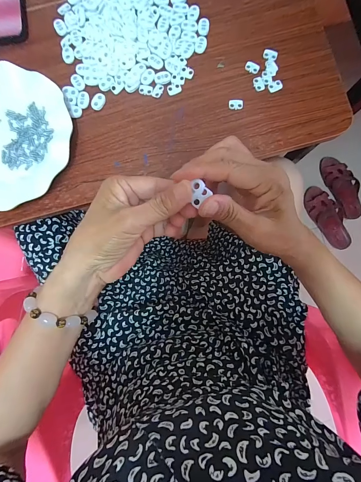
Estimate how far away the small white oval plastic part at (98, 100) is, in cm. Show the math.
Edges: (98, 93), (98, 111)
Actual size ≈ 2.4 cm
Size in the image = 111 - 93 = 18 px
Focal length ≈ 260 px
Distance = focal length · actual size / size in the image = 260 · 2.4 / 18 = 34.7 cm
